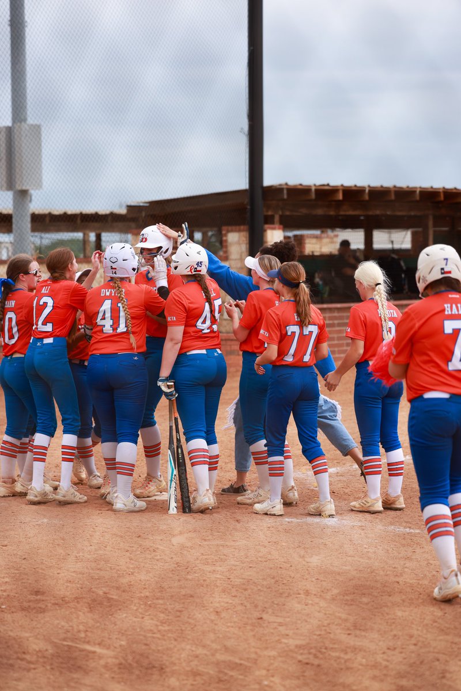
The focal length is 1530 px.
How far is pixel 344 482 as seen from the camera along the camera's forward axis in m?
13.6

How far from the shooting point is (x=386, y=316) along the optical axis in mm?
11133

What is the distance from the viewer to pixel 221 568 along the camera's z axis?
28.9 ft

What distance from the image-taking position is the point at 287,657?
6.60 m

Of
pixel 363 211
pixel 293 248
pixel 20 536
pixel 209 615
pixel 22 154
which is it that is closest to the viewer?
pixel 209 615

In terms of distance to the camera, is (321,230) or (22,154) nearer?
(22,154)

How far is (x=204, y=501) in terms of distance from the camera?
11086 mm

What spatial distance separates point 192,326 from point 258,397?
922 mm

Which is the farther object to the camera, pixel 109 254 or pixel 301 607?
pixel 109 254

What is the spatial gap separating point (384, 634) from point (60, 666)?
1.56 meters

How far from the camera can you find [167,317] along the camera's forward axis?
11031 mm

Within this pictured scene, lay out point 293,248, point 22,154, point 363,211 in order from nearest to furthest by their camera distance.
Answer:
point 293,248
point 22,154
point 363,211

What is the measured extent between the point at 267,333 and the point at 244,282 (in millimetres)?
1959

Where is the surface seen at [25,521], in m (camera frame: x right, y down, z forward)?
(-1.45, 1.24, 10.76)

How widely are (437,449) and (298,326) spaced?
329 cm

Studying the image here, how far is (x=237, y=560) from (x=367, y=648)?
2363mm

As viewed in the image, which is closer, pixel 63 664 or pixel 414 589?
pixel 63 664

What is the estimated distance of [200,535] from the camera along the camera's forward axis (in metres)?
10.1

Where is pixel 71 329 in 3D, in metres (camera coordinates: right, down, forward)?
(-1.26, -0.13, 12.05)

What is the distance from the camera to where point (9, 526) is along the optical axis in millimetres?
10492

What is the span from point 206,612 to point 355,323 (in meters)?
3.93

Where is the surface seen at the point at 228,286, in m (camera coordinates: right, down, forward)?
(-0.02, -0.49, 12.58)

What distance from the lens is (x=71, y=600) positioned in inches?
309
